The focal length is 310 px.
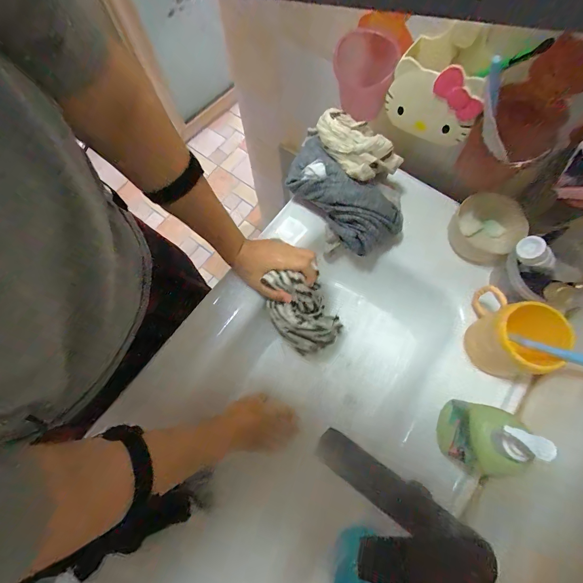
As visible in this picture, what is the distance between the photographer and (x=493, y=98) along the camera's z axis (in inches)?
14.12

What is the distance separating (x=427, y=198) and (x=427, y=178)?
0.112 feet

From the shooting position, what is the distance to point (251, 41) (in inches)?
26.58

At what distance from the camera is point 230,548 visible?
0.473 m

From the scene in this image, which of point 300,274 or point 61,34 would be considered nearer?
point 61,34

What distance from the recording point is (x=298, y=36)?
0.562m

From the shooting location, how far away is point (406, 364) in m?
0.540

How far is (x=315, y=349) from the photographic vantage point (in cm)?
50.9

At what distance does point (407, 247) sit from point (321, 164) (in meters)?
0.210

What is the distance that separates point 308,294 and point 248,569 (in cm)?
41.6

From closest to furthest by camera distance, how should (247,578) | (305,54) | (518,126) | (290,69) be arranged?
(518,126)
(247,578)
(305,54)
(290,69)

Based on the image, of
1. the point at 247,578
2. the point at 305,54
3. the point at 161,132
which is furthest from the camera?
the point at 305,54

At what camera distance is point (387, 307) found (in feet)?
1.856

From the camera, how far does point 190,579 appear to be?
1.442 ft

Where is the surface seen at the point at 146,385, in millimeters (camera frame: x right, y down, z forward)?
(-258, 168, 548)

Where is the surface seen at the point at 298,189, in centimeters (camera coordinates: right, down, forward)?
(1.1, -17.1, 51.6)

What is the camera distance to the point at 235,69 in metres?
0.770

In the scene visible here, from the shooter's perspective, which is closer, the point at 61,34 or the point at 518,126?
the point at 61,34

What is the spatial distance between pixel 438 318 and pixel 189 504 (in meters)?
0.502

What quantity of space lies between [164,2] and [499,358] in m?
1.756

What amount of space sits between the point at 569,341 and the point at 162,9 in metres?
1.809

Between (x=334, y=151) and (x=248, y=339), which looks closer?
(x=334, y=151)

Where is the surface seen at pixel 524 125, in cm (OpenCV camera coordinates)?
(27.8, -19.9, 36.9)
